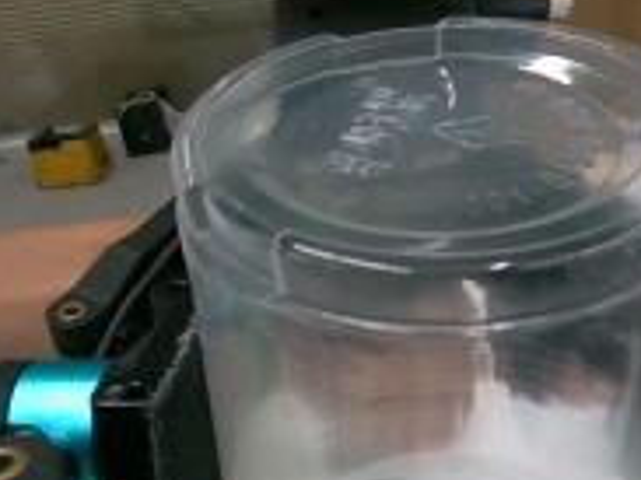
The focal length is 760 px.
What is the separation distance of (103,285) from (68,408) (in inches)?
2.56

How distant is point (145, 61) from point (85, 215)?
68.2cm

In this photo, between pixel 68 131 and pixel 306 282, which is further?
pixel 68 131

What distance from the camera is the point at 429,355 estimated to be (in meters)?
0.062

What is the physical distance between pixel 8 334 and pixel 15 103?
264.7cm

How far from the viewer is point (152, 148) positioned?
8.682ft

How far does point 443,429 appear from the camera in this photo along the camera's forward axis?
6.5 cm

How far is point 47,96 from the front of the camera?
2739mm

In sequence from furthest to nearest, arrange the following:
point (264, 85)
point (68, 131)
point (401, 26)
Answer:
1. point (68, 131)
2. point (401, 26)
3. point (264, 85)

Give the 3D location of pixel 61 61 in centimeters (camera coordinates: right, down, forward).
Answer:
(-87.6, -60.4, 267.2)

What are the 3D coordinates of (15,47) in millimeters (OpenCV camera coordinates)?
(-1016, -641, 2640)

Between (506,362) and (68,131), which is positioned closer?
(506,362)

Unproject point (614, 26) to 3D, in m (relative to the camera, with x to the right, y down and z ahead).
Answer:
(0.713, -0.516, 1.829)

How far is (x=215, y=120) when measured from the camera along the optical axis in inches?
3.12

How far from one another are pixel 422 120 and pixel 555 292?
27 millimetres

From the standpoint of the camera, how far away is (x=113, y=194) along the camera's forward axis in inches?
94.30

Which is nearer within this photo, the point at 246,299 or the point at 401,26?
the point at 246,299

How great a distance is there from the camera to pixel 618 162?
0.069m

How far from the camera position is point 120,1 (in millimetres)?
2588

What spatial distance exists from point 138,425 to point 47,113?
2900 mm

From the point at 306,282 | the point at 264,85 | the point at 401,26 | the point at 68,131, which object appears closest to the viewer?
the point at 306,282

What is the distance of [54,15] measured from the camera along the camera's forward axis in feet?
8.511
